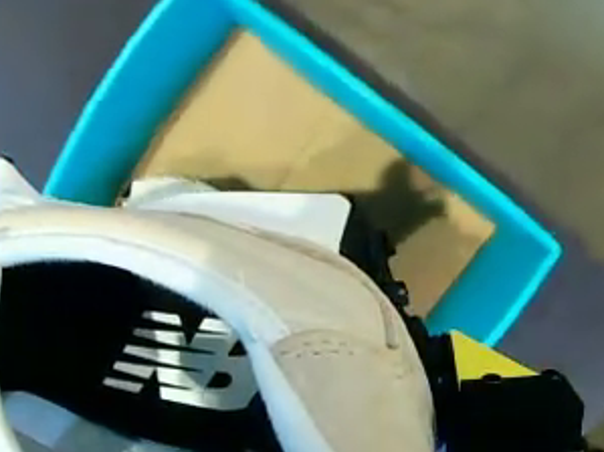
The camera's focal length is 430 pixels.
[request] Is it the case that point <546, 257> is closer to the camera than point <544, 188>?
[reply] yes
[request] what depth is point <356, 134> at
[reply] 0.421 meters
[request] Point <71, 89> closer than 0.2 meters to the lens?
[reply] no
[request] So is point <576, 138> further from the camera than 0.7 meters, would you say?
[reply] yes
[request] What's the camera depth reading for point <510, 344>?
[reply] 0.447 meters
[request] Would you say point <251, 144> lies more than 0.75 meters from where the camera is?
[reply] no
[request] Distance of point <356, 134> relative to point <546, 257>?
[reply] 0.222 meters
